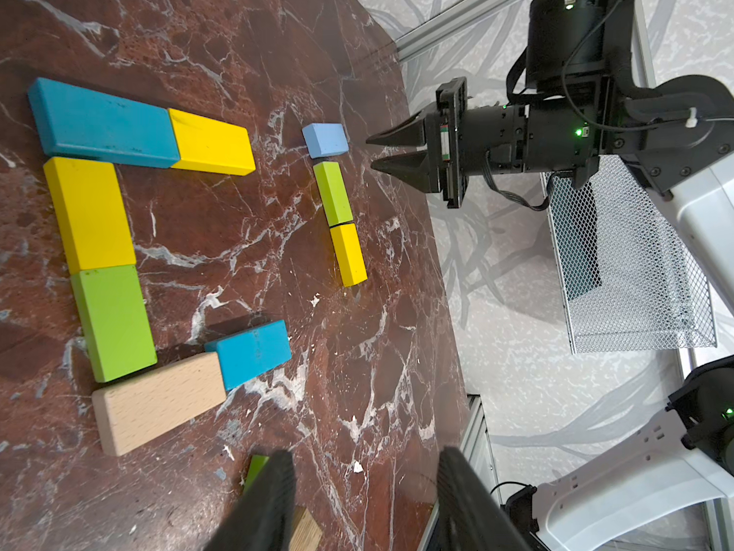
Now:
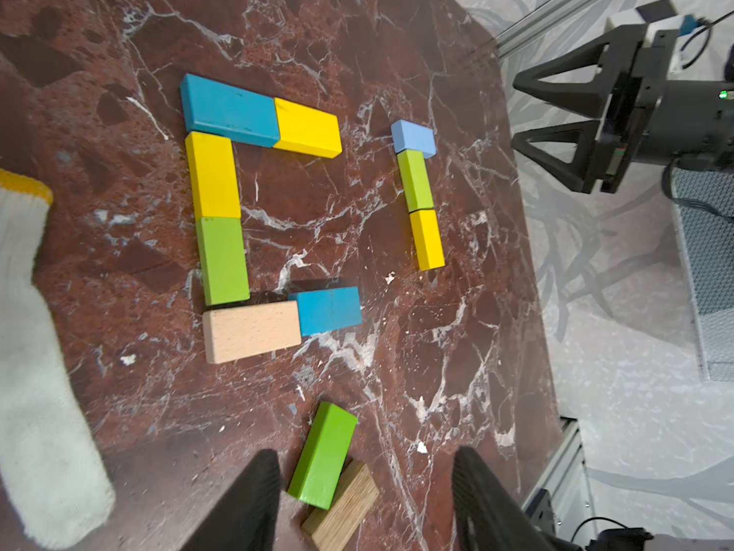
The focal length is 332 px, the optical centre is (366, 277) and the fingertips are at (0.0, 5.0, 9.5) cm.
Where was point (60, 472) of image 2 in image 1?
out of view
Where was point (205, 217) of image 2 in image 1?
[85, 270]
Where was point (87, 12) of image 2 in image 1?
out of view
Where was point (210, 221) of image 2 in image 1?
[93, 274]
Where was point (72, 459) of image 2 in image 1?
out of view
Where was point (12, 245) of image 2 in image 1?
out of view
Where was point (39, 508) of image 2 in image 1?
out of view
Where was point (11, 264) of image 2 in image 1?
out of view
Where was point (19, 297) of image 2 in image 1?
out of view
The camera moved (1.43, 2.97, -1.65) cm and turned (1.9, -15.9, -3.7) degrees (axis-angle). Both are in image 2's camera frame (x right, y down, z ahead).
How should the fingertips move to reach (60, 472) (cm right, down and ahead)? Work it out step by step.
In image 1: out of view, so can't triangulate
Depth ≈ 14.8 cm
Right of the camera ≈ -13.7 cm
Down from the camera ≈ 8.2 cm
Offset = (right, down, depth) − fingertips = (-13.7, 8.2, 14.8) − (0.0, 5.0, 9.5) = (-13.7, 3.2, 5.3) cm
Between the fingers? no
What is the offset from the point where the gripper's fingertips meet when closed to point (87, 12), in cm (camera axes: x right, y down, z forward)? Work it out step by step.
In image 1: out of view, so can't triangulate
Depth ≈ 18.3 cm
Right of the camera ≈ -15.4 cm
Down from the camera ≈ -13.7 cm
Offset = (right, down, depth) − fingertips = (-15.4, -13.7, 18.3) − (0.0, 5.0, 9.5) = (-15.4, -18.7, 8.8) cm
Between the fingers? no
